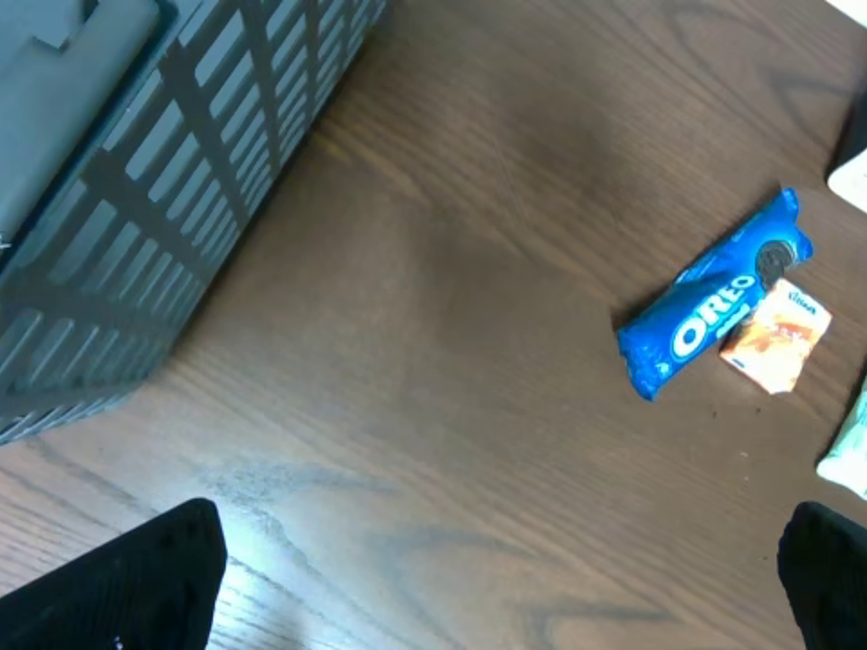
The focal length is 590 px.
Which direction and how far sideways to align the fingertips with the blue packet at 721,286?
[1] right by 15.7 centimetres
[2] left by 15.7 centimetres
[1] right by 15.7 centimetres
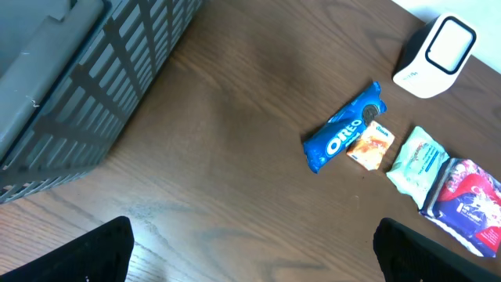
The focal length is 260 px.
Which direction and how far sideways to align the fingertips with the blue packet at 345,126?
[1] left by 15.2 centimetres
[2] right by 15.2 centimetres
[2] right by 15.2 centimetres
